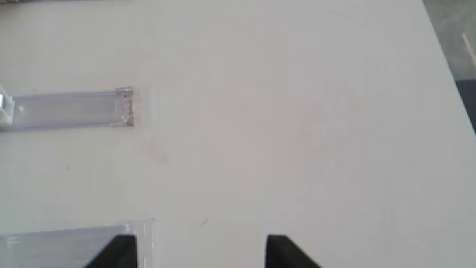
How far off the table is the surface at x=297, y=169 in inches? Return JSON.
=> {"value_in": 0.0}
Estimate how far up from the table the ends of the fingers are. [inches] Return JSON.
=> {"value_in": 7.7}
